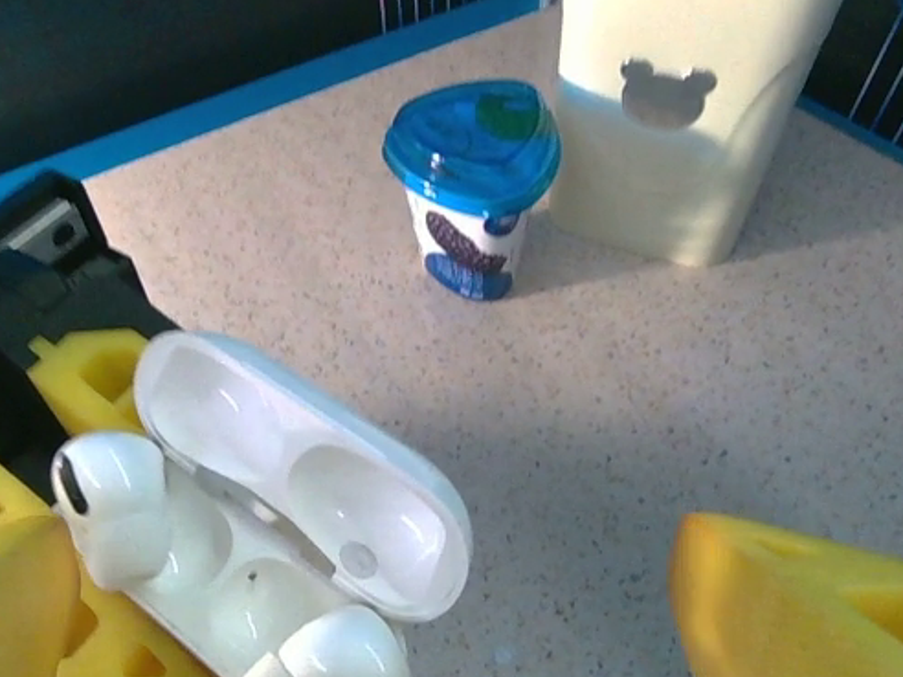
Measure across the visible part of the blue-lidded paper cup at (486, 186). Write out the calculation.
Real size ≈ 8.7 cm
Opposite edges: (413, 214), (559, 160)
Apparent size = √((559 - 413)² + (214 - 160)²) = 156 px
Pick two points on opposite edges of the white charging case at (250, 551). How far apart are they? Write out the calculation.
Real size ≈ 4.2 cm
Opposite edges: (187, 648), (344, 407)
Apparent size = √((344 - 187)² + (648 - 407)²) = 288 px
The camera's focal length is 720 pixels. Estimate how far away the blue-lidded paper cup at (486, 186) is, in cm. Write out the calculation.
Distance from the camera = focal length · real size / apparent size = 720 · 8.7 / 156 = 40.2 cm
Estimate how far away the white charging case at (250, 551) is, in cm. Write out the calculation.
Distance from the camera = focal length · real size / apparent size = 720 · 4.2 / 288 = 10.5 cm
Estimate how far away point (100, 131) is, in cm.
63.8
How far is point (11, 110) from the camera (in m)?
0.590
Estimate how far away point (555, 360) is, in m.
0.414
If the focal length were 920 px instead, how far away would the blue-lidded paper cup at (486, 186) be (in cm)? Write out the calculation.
Distance from the camera = focal length · real size / apparent size = 920 · 8.7 / 156 = 51.3 cm
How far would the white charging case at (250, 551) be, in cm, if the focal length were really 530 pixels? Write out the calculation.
Distance from the camera = focal length · real size / apparent size = 530 · 4.2 / 288 = 7.7 cm
